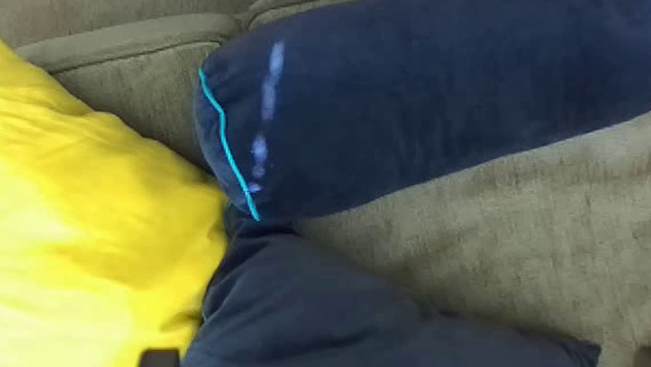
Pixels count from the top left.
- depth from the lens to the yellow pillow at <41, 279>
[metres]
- Roughly 0.713 m.
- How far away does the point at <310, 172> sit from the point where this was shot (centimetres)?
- Roughly 71.7 cm.
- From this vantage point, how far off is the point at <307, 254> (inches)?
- Roughly 29.8 in.
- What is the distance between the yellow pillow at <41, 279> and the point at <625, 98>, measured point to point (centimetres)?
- Roughly 51.2 cm.
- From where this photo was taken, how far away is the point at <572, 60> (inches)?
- Roughly 27.3 in.
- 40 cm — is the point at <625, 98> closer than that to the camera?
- Nope.
